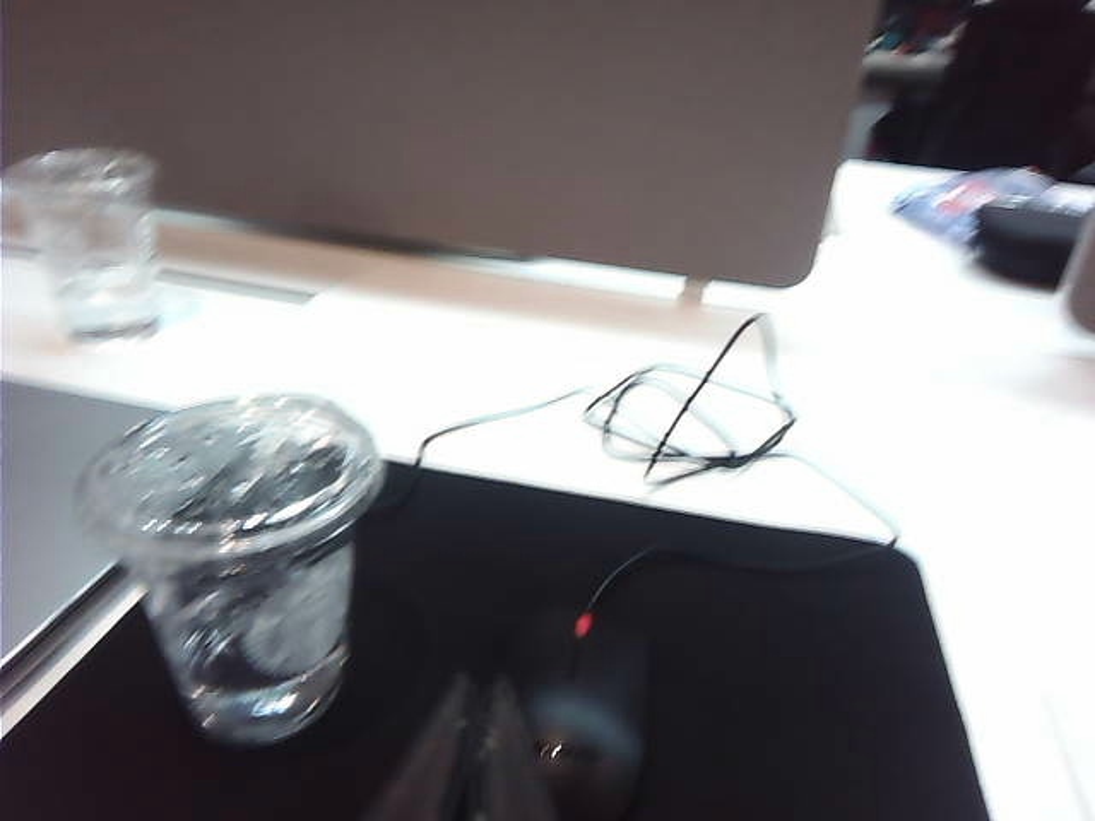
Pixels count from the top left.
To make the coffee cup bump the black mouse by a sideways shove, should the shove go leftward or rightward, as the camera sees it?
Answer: Rightward
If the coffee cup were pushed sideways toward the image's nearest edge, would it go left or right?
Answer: Left
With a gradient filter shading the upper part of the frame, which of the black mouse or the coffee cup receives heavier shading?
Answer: The coffee cup
